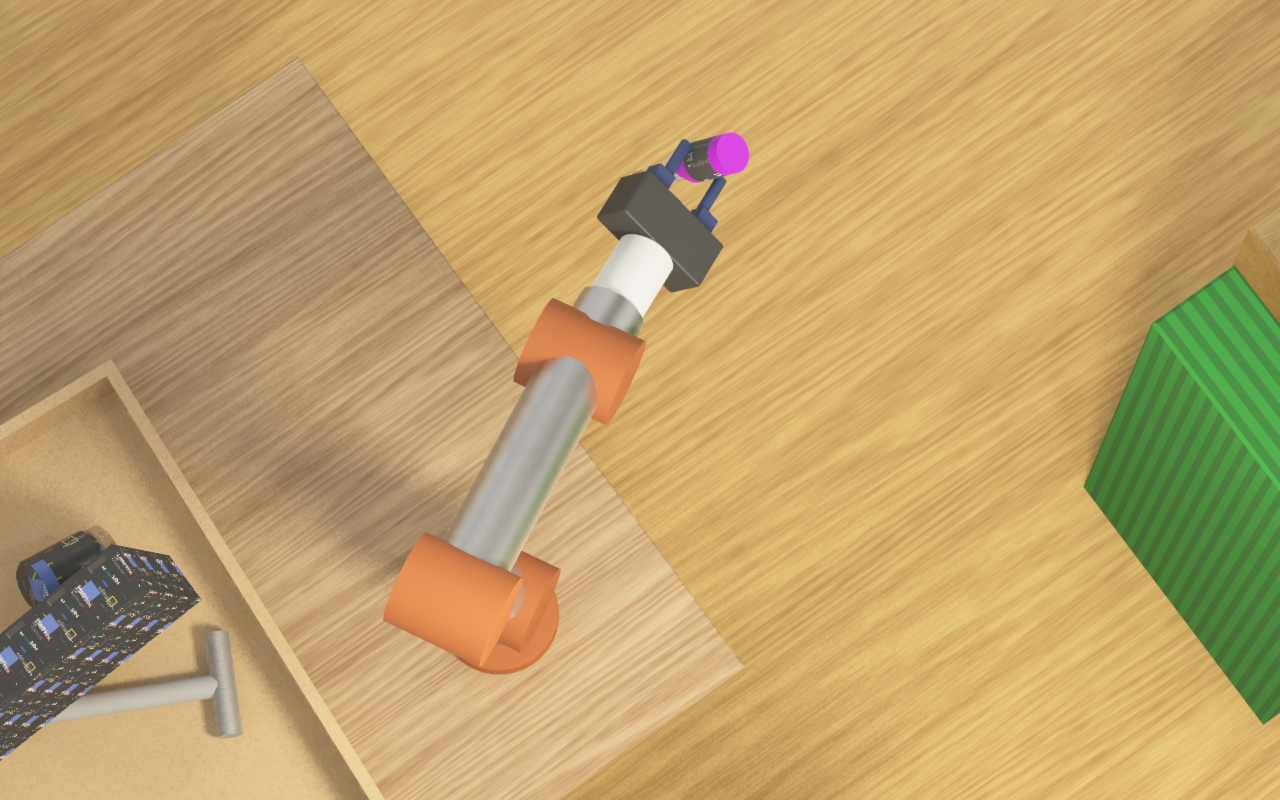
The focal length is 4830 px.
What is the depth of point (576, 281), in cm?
580.3
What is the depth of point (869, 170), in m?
5.83
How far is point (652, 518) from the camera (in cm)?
573.7
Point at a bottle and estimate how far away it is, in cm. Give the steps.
Location: (713, 158)
Edge pixels: (679, 166), (747, 149)
Span in the image = sqrt((747 - 679)**2 + (166 - 149)**2) = 70 px
True span ~ 7.5 cm
Depth = focal length * true span / span in the image = 4830 * 7.5 / 70 = 517.5 cm
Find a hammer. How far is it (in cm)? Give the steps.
Location: (175, 692)
Edge pixels: (69, 706), (235, 682)
Span in the image = sqrt((235 - 69)**2 + (706 - 682)**2) = 168 px
True span ~ 17.5 cm
Depth = focal length * true span / span in the image = 4830 * 17.5 / 168 = 503.1 cm
